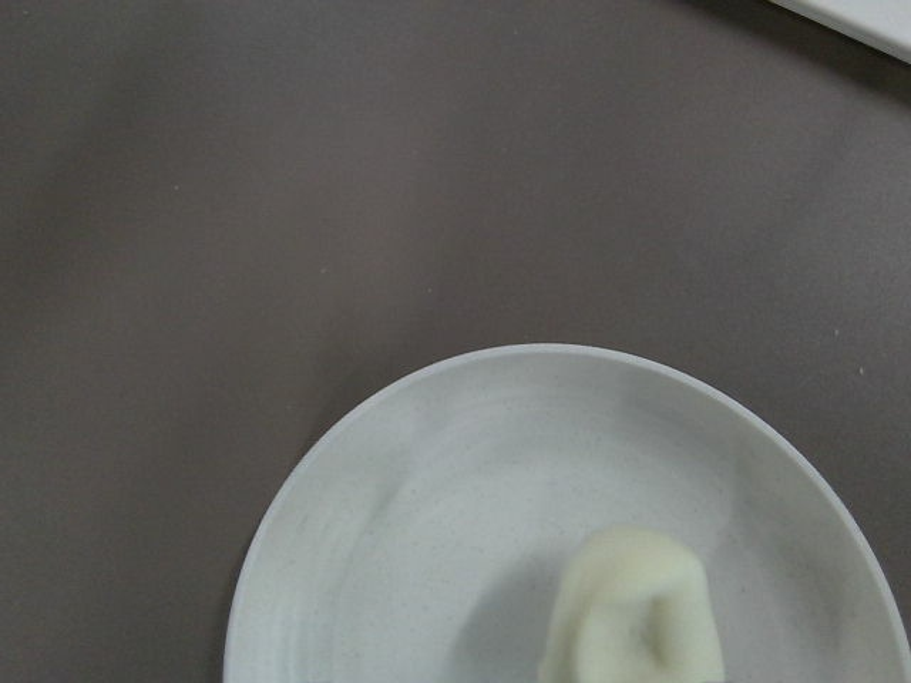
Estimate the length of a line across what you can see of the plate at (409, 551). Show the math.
Actual size ~ 17.3 cm
Opposite edges: (268, 513), (847, 513)
Size in pixels = 847 - 268 = 579 px
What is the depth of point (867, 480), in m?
0.210
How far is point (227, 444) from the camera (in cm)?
25.1
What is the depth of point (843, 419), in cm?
21.5
